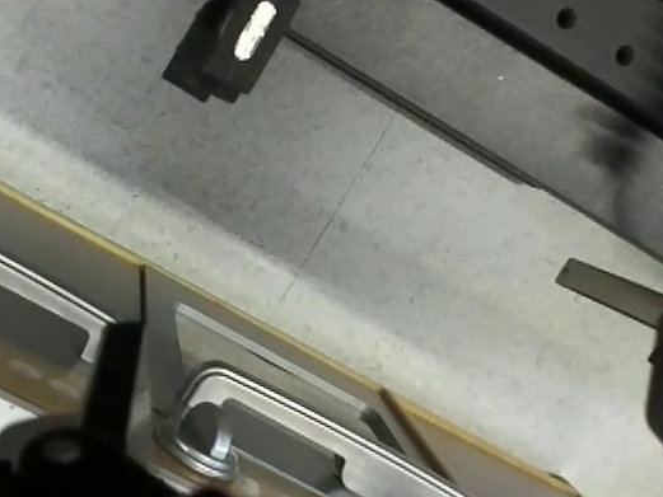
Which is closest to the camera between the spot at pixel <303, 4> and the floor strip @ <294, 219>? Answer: the spot at pixel <303, 4>
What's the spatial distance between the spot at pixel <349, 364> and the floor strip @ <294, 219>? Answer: 0.196 m
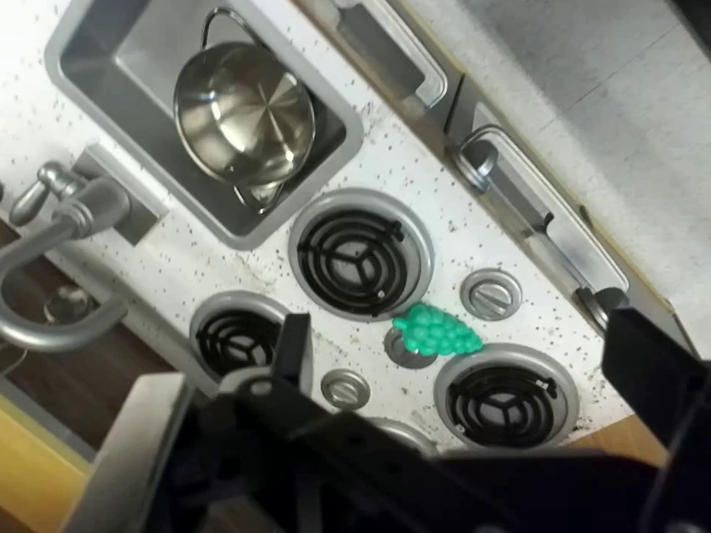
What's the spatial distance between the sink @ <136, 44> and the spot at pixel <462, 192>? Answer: 0.340 m
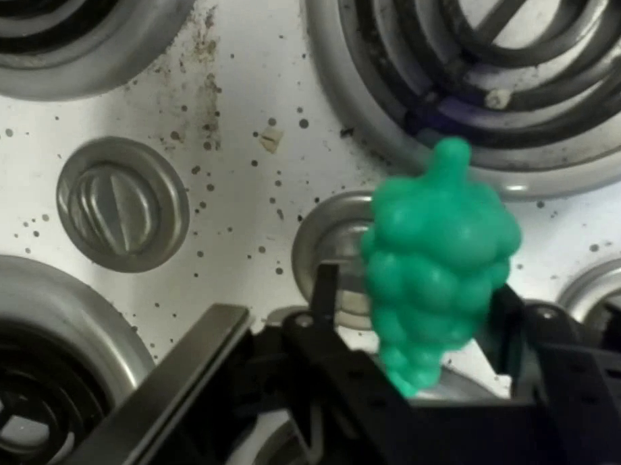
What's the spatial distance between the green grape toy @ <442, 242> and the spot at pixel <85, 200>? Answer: 0.140 m
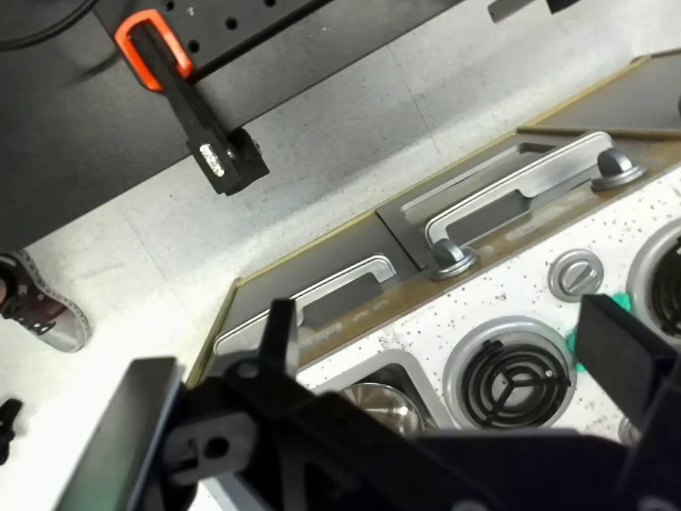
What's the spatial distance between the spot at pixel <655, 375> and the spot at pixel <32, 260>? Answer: 1.199 m
